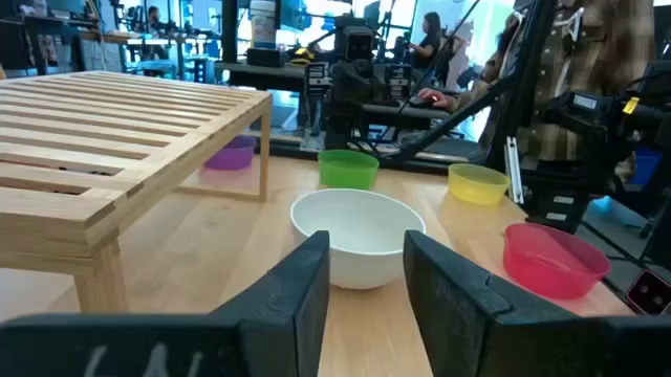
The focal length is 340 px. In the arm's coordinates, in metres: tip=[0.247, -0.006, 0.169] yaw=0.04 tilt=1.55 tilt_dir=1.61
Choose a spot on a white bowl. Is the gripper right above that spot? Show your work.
White bowl: at (358, 233)
Where the gripper would land: below the picture
Gap right in the picture ≈ 0.027 m
Gap up in the picture ≈ 0.277 m
Picture right, in the arm's axes = (cos(yaw), sin(yaw)) = (cos(0.04), sin(0.04)) = (0.999, 0.040)
Picture up, in the arm's axes = (-sin(yaw), cos(yaw)) = (-0.040, 0.999)
Move = gap right × picture right + gap up × picture up = 0.027 × (0.999, 0.040) + 0.277 × (-0.040, 0.999) = (0.016, 0.278) m
New position = tip + move = (0.247, -0.006) + (0.016, 0.278) = (0.263, 0.272) m
Length of the move = √(0.016² + 0.278²) = 0.278 m
Lined up (within 0.02 m)? 0.278 ≥ 0.02, so no
